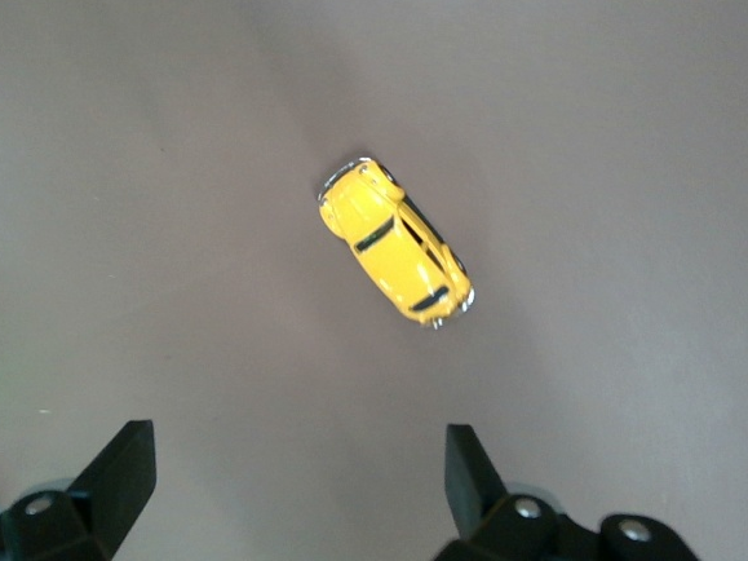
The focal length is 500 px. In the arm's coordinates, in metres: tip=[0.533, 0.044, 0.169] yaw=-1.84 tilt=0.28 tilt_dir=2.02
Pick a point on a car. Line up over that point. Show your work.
Car: at (367, 211)
Going straight down, the gripper lands at: (373, 270)
Offset right in the picture: about -0.001 m
Offset up in the picture: about 0.044 m
Picture right, in the arm's axes = (cos(yaw), sin(yaw)) = (cos(-1.84), sin(-1.84)) = (-0.266, -0.964)
Picture up, in the arm's axes = (-sin(yaw), cos(yaw)) = (0.964, -0.266)
Move = offset right * picture right + offset up * picture up = -0.001 * (-0.266, -0.964) + 0.044 * (0.964, -0.266) = (0.043, -0.011) m
New position = tip + move = (0.533, 0.044) + (0.043, -0.011) = (0.576, 0.033) m
Distance to move = sqrt(0.043^2 + (-0.011)^2) = 0.044 m
Lined up to begin with (within 0.02 m)? 0.044 >= 0.02, so no
